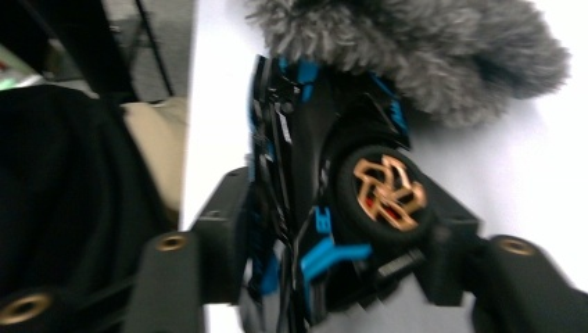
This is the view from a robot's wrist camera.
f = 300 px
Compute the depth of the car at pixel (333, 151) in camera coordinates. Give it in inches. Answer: The depth is 3.0 inches.
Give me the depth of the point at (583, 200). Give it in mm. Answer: About 123 millimetres from the camera.
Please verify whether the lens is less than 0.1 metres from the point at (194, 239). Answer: yes
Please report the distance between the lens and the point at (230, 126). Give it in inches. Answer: The camera is 6.0 inches from the point at (230, 126).
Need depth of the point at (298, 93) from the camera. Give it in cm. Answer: Roughly 8.9 centimetres from the viewpoint.
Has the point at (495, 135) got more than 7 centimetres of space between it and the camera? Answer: yes
